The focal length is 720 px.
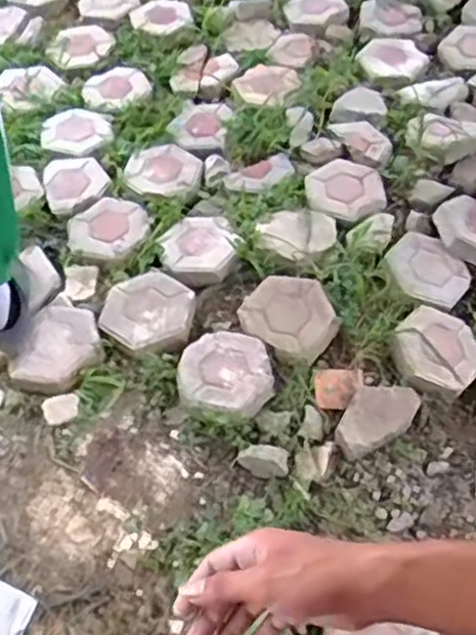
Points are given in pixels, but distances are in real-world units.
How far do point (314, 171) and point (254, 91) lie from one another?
32.8 cm

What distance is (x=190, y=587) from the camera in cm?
51.3

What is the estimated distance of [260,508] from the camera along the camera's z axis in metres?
1.375

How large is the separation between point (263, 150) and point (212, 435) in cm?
85.1

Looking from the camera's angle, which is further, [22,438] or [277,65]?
[277,65]

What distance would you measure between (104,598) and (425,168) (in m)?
1.294

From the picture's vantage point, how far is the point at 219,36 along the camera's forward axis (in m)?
2.135

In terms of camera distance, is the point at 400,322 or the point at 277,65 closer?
the point at 400,322

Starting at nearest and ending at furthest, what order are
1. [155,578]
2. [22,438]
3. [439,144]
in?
[155,578], [22,438], [439,144]

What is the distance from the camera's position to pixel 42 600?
1.356m

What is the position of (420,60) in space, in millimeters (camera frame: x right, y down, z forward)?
(578, -814, 2206)

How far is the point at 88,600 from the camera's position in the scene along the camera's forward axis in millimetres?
1351

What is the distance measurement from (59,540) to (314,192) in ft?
3.330

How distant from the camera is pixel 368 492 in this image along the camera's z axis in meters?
1.456

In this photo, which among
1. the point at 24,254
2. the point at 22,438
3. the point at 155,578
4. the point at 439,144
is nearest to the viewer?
the point at 155,578

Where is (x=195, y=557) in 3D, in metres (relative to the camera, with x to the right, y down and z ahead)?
(-0.077, 0.435, 1.337)

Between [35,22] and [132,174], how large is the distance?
2.310 ft

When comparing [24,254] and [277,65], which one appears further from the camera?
[277,65]

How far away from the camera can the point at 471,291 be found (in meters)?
1.729

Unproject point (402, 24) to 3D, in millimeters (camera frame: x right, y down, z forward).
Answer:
(531, -945, 2237)

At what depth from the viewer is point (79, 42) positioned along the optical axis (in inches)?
84.39

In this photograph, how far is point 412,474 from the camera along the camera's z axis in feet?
4.868

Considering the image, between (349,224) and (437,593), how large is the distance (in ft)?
4.603
